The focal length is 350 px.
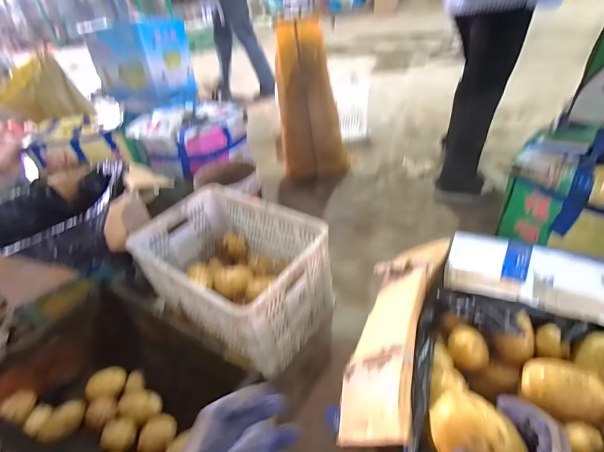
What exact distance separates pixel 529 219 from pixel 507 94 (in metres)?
1.491

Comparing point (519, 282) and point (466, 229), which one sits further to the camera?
point (466, 229)

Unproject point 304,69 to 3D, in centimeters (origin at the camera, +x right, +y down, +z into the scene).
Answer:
(0.8, -61.8, 136.7)

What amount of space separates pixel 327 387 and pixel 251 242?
531 millimetres

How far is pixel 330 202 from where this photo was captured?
148.3cm

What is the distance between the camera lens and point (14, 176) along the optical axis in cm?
150.5

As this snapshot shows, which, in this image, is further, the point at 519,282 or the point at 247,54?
the point at 247,54

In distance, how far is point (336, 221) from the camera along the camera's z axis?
1.399 m

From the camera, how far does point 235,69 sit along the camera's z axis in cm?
253.8

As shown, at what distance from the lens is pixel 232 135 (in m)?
1.518

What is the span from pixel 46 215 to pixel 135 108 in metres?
0.779

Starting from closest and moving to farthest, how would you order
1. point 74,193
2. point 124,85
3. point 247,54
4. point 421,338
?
point 421,338, point 74,193, point 124,85, point 247,54

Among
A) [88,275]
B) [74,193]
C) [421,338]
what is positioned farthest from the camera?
[74,193]

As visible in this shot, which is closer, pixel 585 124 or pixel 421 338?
pixel 421 338

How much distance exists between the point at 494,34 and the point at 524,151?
1.240 feet

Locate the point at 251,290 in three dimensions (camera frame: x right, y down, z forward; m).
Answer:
(-0.148, 0.189, 1.010)

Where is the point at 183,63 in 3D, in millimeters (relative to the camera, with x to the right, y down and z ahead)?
(-613, -839, 1788)

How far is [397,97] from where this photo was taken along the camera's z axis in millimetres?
2280

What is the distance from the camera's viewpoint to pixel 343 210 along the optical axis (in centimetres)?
143.4

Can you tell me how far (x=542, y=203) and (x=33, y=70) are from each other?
86.80 inches

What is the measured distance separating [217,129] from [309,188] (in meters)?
0.475

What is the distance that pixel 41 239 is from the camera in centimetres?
91.6

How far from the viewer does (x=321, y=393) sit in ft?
2.844
